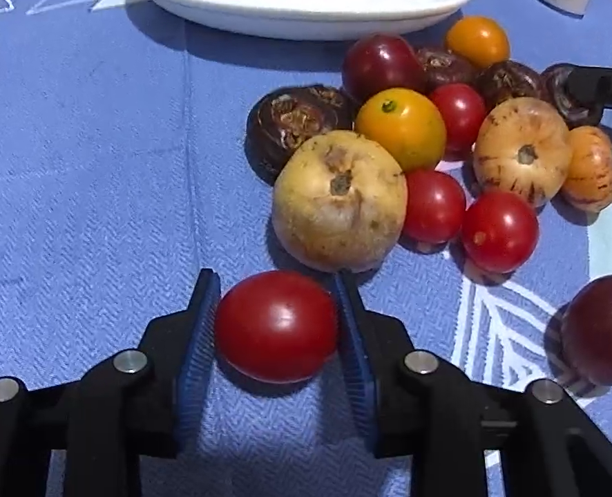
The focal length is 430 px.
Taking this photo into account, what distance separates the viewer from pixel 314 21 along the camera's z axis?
0.184m

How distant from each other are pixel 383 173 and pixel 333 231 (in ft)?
0.081

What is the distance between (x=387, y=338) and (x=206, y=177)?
10.4 centimetres

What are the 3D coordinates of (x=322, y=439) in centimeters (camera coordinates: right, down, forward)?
(0.6, 5.8, 11.9)

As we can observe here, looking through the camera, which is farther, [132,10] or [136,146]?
[132,10]

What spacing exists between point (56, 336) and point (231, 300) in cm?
6.8

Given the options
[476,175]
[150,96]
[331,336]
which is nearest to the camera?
[331,336]

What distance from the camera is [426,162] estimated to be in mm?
156

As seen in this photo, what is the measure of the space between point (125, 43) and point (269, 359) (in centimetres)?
21.2

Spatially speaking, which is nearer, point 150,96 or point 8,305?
point 8,305

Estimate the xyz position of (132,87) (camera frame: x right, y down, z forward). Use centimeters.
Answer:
(-9.0, -8.1, 19.5)

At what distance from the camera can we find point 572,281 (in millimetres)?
155

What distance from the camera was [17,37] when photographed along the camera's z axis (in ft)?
0.725

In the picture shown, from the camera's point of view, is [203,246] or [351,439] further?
[203,246]

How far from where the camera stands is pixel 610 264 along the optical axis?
160 mm

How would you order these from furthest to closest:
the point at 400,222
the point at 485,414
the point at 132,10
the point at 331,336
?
the point at 132,10 > the point at 400,222 > the point at 331,336 > the point at 485,414

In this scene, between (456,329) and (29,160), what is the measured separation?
0.193 m

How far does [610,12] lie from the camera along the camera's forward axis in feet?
1.106

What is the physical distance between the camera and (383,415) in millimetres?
78

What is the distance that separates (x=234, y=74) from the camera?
20.6cm

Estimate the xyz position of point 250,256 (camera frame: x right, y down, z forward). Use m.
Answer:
(-0.020, 0.003, 0.151)

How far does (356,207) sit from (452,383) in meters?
0.063

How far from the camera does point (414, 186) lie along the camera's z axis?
0.487ft
